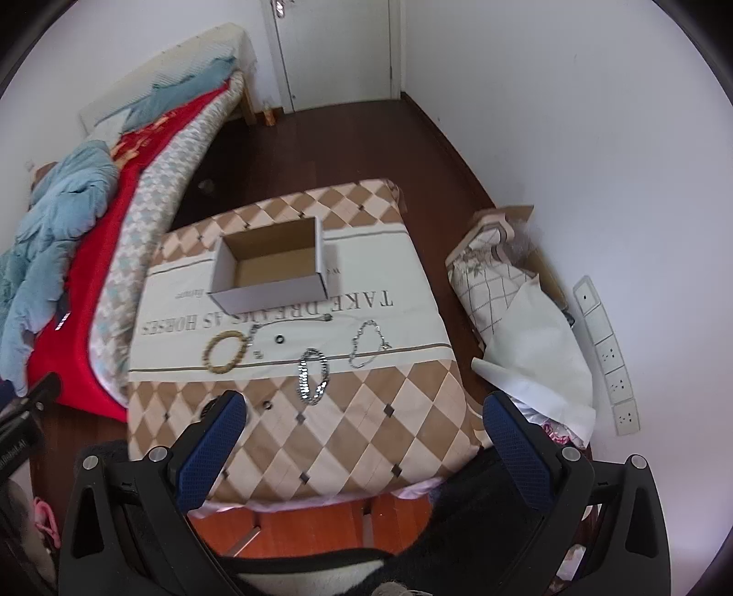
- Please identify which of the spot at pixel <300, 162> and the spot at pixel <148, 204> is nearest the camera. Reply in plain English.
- The spot at pixel <148, 204> is closest.
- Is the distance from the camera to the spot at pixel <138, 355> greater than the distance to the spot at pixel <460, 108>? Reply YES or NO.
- NO
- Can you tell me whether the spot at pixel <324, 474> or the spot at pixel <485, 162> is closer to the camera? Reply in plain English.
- The spot at pixel <324, 474>, it seems.
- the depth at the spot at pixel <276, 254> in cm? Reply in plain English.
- The depth is 49.8 centimetres.
